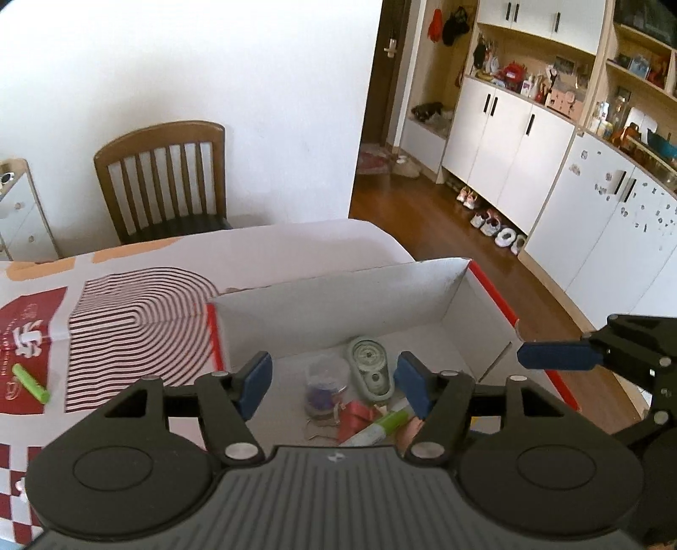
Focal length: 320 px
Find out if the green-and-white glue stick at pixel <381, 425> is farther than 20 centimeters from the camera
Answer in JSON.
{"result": true}
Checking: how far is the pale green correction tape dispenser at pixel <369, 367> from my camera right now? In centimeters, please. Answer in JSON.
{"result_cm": 33.4}
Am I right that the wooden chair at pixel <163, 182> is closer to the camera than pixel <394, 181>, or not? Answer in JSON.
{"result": true}
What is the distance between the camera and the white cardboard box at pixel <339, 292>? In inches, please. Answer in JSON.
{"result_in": 12.0}
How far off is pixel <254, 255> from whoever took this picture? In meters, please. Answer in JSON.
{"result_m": 0.457}
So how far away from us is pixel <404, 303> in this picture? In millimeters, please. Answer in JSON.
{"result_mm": 352}
